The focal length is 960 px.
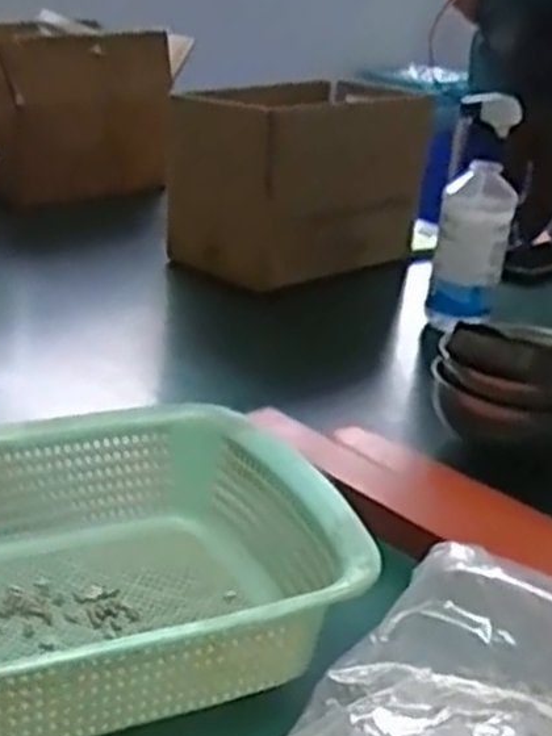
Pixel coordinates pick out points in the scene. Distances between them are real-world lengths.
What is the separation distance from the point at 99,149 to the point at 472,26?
1411 mm

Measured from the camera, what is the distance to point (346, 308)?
3.371 feet

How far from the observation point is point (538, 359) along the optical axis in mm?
697

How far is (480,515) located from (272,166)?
1.728 ft

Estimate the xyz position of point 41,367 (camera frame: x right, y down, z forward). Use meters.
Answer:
(-0.316, -0.002, 1.286)

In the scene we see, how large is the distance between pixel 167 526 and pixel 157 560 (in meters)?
0.025

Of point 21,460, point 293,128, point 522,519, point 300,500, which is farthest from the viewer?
point 293,128

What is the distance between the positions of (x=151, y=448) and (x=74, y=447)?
0.048m

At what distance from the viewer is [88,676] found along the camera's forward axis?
0.394 m

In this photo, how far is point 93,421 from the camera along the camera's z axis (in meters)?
0.584

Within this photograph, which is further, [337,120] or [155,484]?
[337,120]

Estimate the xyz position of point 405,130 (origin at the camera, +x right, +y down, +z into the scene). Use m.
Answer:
(0.135, -0.250, 1.115)

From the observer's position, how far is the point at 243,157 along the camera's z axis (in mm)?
1064

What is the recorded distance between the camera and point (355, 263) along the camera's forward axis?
1.166 m

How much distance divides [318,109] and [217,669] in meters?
0.743

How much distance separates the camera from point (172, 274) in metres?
1.208

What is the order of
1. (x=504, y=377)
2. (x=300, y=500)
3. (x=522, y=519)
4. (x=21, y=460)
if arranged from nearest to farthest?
(x=300, y=500) < (x=21, y=460) < (x=522, y=519) < (x=504, y=377)

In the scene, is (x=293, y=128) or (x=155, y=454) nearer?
(x=155, y=454)

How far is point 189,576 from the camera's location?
1.815 ft

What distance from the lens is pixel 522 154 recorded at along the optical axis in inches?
104.64

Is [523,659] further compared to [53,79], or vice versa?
[53,79]

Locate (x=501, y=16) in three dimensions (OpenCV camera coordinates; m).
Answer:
(0.505, -0.791, 2.448)

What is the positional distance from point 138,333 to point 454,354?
2.204 ft
